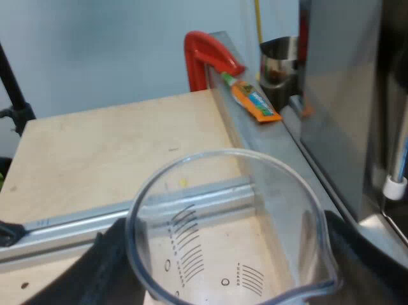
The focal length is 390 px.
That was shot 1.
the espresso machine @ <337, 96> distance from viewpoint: 0.29 metres
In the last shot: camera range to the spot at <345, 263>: 0.09 metres
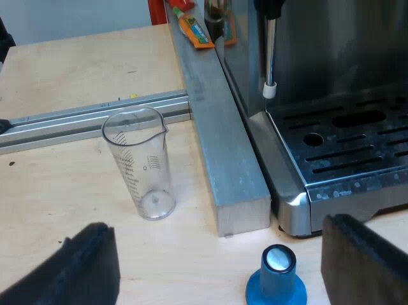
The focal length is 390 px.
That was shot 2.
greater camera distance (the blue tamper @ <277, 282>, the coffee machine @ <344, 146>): the coffee machine
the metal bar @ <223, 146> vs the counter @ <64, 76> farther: the counter
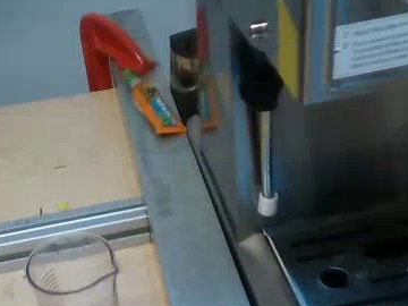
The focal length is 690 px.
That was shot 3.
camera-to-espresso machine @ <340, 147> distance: 0.47 metres
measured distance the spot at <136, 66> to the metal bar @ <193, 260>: 0.28 metres
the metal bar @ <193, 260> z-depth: 0.48 metres
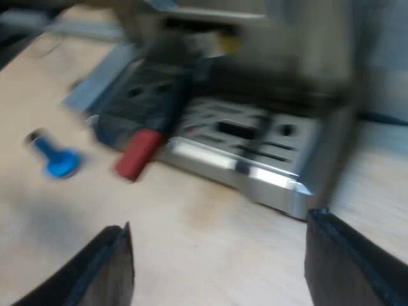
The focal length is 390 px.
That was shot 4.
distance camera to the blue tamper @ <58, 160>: 0.53 metres
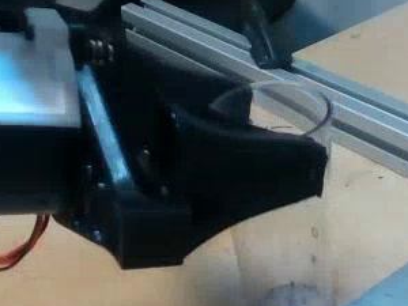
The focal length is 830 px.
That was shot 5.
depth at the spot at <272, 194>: 0.30 metres
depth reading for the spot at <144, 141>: 0.28 metres
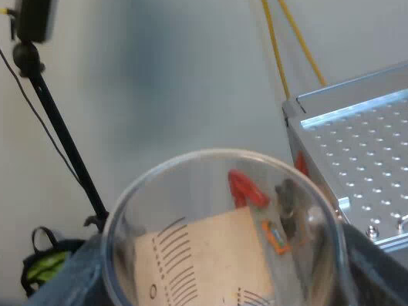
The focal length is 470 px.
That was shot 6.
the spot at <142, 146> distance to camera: 1.39 metres
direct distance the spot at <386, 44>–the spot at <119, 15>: 0.72 metres
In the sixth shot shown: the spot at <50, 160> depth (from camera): 1.38 metres
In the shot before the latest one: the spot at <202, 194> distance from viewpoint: 0.28 metres
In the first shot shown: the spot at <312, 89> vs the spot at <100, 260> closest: the spot at <100, 260>
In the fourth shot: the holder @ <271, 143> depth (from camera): 0.42 metres
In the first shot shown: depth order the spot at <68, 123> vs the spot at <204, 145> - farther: the spot at <68, 123>
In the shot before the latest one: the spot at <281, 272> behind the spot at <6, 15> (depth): 0.06 metres
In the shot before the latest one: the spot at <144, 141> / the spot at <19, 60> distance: 0.05 metres
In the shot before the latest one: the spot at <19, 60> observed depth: 0.28 metres
